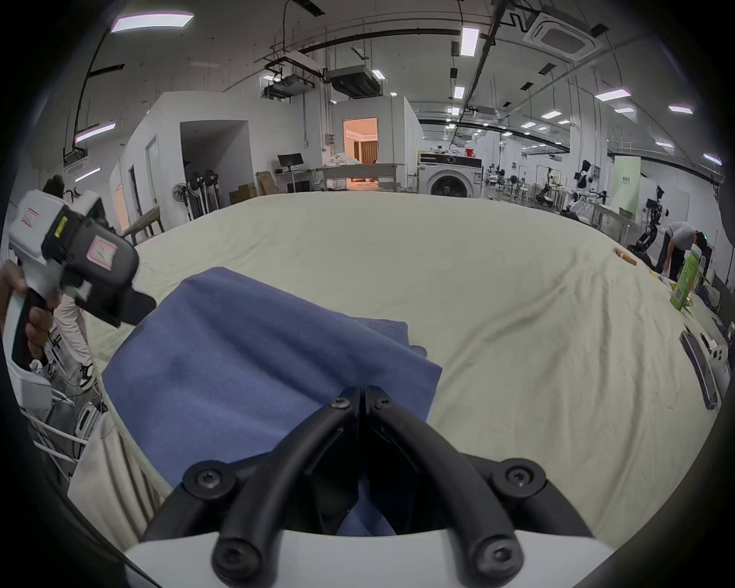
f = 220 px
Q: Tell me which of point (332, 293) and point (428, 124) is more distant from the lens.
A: point (428, 124)
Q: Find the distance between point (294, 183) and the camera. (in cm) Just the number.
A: 535.7
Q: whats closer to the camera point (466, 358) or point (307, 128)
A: point (466, 358)
